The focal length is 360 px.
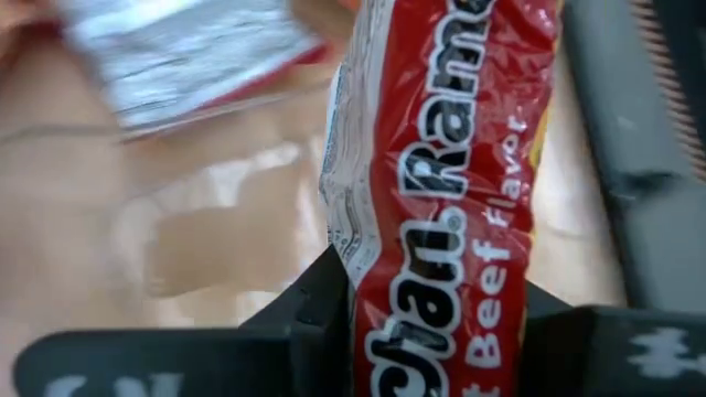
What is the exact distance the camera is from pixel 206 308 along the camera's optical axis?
212mm

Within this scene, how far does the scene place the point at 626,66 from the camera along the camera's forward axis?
0.366 m

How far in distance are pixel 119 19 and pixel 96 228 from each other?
112 millimetres

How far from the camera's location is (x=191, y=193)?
21.5cm

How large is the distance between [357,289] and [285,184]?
18.2 cm

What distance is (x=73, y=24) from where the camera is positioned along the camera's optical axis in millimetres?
183

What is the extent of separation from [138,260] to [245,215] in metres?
0.064

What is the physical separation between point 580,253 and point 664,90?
20.1 centimetres

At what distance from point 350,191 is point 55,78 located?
212 millimetres

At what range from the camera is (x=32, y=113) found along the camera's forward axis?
18.9cm

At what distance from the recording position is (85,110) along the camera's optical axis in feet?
0.650

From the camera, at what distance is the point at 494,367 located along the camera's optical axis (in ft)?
0.179

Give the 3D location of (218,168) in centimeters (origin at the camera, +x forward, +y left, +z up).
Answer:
(22.2, 8.2, 1.9)

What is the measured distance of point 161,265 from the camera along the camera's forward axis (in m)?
0.205

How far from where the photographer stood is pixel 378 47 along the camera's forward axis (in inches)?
2.57

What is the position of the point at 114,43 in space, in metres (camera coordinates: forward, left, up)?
(0.183, 0.122, 0.080)

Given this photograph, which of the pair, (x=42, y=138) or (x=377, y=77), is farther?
(x=42, y=138)

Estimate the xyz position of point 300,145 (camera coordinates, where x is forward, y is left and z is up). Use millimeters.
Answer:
(242, 34, 36)

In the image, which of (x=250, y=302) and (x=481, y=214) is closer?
(x=481, y=214)

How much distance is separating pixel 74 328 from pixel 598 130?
45.1cm

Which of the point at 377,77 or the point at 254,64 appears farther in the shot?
the point at 254,64

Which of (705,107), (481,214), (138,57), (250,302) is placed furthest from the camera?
(705,107)

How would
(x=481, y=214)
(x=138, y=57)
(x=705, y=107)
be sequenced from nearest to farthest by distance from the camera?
(x=481, y=214) → (x=138, y=57) → (x=705, y=107)
